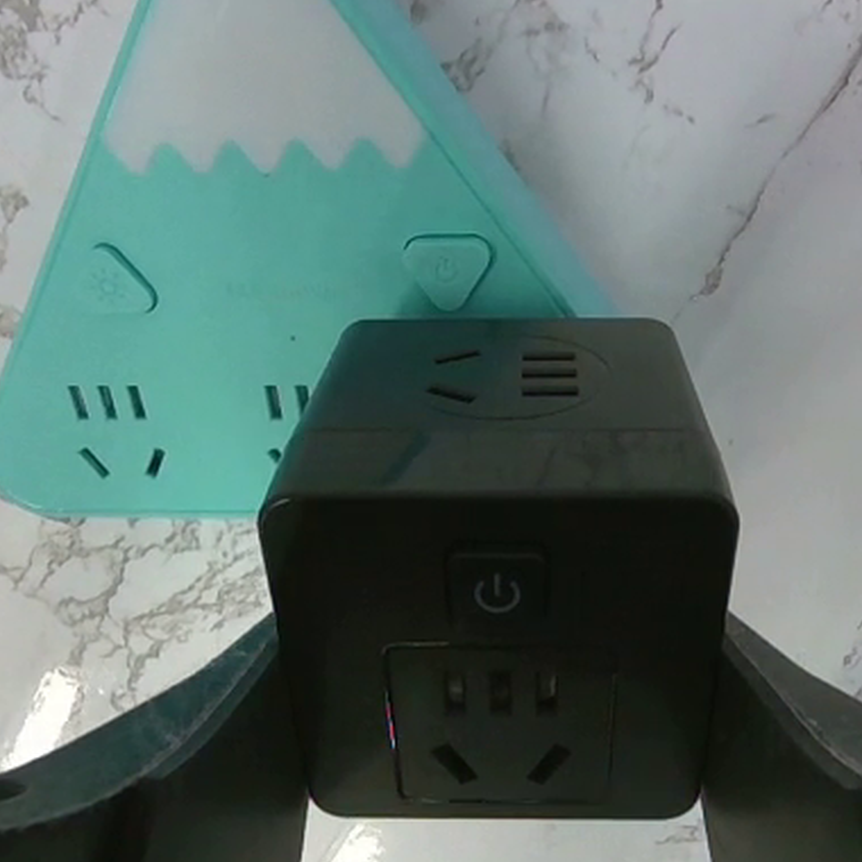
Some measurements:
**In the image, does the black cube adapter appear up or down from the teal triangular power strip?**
Down.

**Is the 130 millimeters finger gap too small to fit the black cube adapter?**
No.

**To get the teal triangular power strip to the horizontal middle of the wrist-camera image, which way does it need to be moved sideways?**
Right.

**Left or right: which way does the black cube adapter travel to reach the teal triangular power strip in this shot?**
Left.

